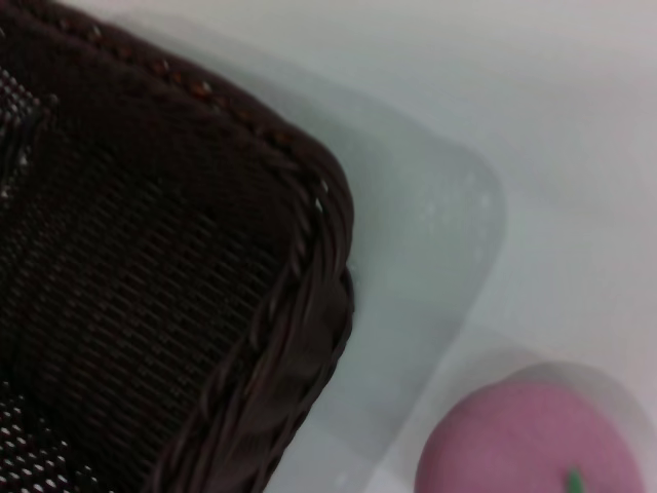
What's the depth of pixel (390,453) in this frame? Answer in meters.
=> 0.336 m
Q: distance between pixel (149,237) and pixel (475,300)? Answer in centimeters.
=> 21.4 cm
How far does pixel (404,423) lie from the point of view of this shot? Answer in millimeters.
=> 334 mm
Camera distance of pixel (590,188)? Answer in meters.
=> 0.307 m
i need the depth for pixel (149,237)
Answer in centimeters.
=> 40.7 cm
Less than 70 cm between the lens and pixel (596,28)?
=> yes
